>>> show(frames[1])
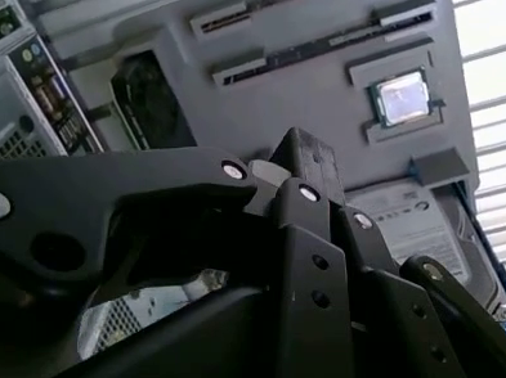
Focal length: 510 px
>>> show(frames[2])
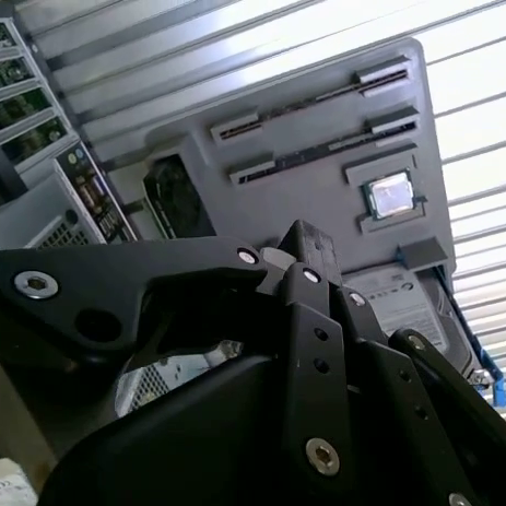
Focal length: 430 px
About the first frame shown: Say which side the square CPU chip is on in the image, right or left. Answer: right
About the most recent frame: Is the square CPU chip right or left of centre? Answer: right
